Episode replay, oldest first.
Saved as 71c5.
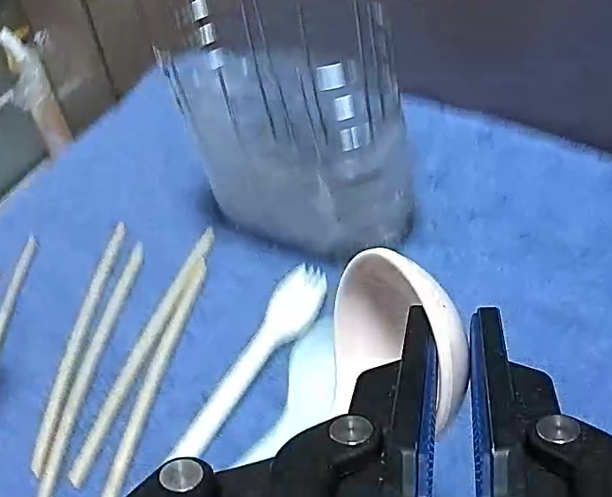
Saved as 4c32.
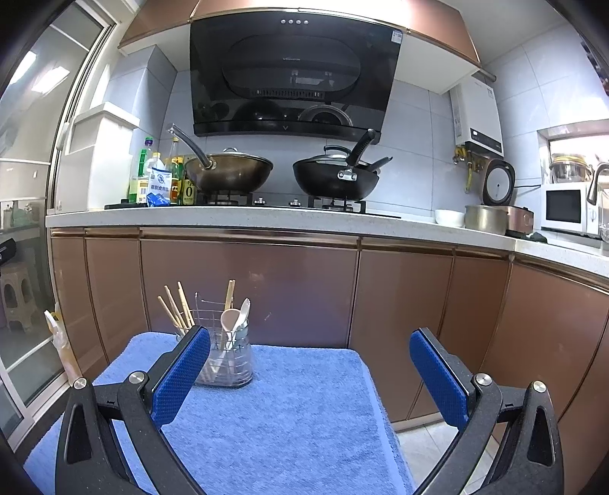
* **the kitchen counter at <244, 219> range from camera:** 19.7 inches
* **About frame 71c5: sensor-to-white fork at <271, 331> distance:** 12.1 inches
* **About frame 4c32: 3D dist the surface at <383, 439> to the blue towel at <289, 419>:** 6.2 inches
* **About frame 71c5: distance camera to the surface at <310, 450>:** 3.0 inches
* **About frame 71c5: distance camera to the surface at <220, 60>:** 11.9 inches
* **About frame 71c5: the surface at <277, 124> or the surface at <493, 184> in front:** the surface at <277, 124>
